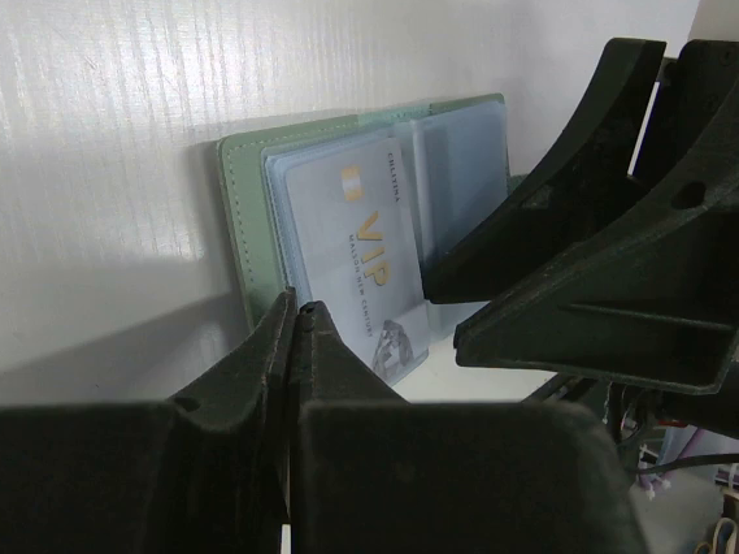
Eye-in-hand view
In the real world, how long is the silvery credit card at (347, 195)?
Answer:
8.7 centimetres.
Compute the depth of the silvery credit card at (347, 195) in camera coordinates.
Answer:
16.9 centimetres.
